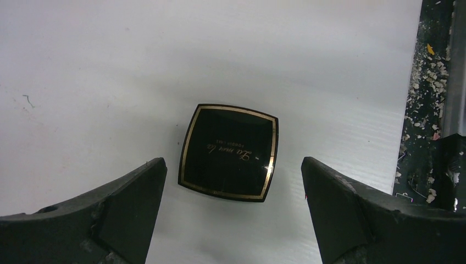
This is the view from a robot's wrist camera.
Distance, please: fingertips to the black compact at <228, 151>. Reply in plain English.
Straight-line range from the fingertips to the black compact at <228, 151>: 0.8 in.
